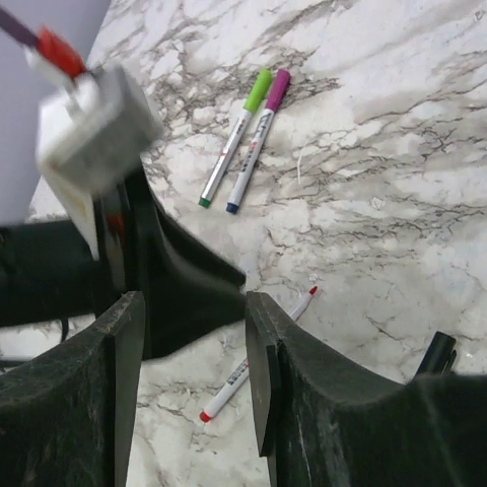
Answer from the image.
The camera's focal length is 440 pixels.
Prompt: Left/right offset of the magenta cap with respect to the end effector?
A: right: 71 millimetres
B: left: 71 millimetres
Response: A

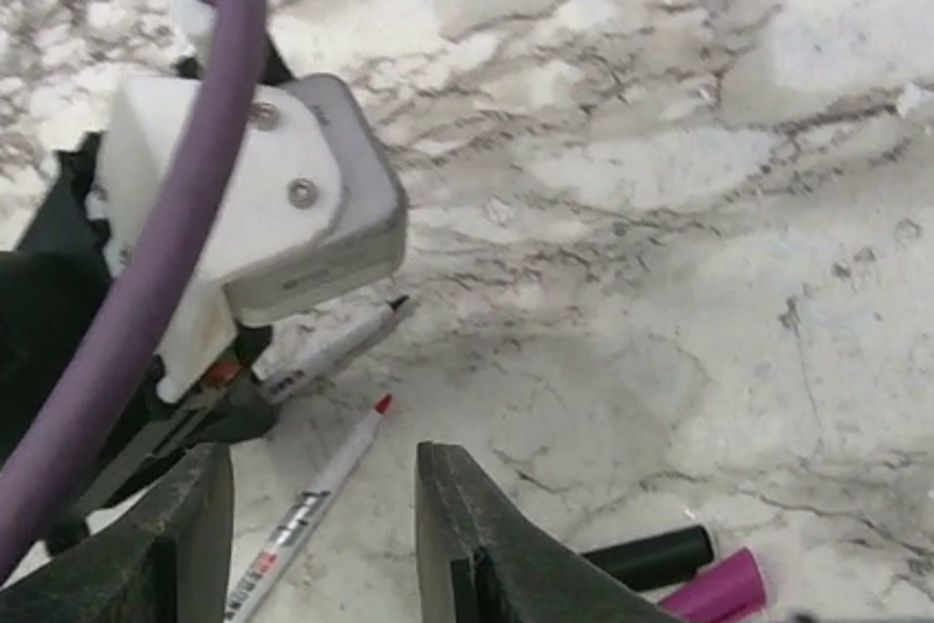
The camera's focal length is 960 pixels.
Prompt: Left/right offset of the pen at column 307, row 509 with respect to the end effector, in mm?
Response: Left: 14 millimetres.

